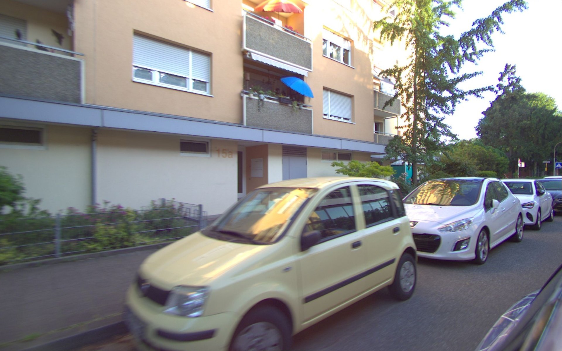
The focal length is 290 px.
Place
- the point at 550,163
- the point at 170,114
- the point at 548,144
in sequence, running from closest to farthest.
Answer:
the point at 170,114 < the point at 548,144 < the point at 550,163

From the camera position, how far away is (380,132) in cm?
1933

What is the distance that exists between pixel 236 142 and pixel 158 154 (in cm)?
280

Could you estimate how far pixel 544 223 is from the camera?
8.36 meters

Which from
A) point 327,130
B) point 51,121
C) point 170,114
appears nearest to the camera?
point 51,121

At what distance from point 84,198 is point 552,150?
58241 millimetres

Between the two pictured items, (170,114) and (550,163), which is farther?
(550,163)

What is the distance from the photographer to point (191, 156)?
367 inches

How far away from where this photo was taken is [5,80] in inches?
243

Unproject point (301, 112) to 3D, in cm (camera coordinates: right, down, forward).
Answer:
(97, -234, 1182)

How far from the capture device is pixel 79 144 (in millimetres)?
7394

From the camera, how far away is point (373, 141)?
1585cm

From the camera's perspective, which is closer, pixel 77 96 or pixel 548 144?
pixel 77 96

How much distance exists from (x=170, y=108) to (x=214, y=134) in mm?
1490

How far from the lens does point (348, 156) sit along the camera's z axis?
581 inches

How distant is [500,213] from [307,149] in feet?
26.0

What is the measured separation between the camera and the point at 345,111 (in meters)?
14.6

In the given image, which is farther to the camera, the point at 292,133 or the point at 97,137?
the point at 292,133

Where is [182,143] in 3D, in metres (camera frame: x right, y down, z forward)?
(-3.02, -0.87, 9.27)

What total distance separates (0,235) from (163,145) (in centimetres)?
462

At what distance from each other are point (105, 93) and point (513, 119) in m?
57.8

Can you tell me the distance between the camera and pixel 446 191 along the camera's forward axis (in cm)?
598

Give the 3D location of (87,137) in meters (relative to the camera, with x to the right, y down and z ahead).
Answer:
(-4.89, -0.87, 7.49)
